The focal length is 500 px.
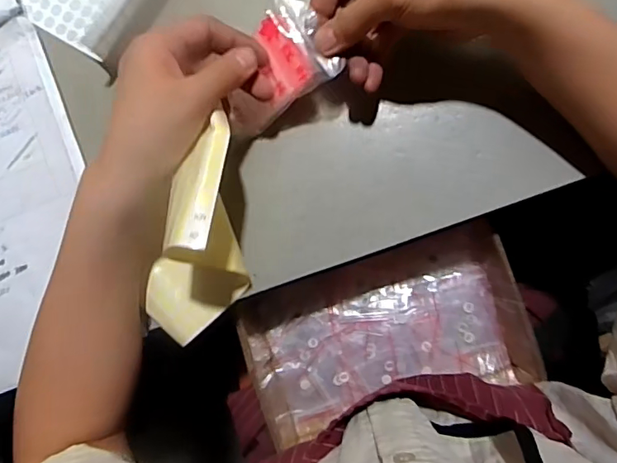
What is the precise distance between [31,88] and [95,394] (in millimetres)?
253

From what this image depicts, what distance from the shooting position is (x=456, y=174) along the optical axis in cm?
40.2

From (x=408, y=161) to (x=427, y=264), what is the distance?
0.451 ft

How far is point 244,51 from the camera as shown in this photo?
1.163ft

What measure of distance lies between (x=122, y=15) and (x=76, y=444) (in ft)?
1.06

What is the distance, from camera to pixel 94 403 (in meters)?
0.38

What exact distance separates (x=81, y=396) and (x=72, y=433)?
2.7 centimetres

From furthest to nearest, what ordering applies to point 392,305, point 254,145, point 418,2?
1. point 392,305
2. point 254,145
3. point 418,2

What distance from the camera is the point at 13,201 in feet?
1.42

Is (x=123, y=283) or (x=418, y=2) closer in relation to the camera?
(x=418, y=2)

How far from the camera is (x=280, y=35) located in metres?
0.36

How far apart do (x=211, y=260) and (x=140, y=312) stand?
7.9 centimetres

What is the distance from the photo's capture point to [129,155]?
317mm

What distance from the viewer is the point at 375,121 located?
1.340ft

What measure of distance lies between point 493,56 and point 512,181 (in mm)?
97

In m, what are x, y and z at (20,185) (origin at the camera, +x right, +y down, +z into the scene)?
(-0.240, -0.038, 0.432)

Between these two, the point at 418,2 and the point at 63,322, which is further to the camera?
the point at 63,322

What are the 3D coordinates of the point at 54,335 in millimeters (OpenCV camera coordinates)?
(-179, 74, 364)

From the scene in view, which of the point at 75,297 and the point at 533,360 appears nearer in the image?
the point at 75,297

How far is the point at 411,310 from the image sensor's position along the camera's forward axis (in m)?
0.50

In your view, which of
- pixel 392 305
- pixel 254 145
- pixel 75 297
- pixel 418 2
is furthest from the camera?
pixel 392 305

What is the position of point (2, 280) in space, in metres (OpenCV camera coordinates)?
(-0.253, 0.041, 0.429)

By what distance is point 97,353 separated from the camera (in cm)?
37.6
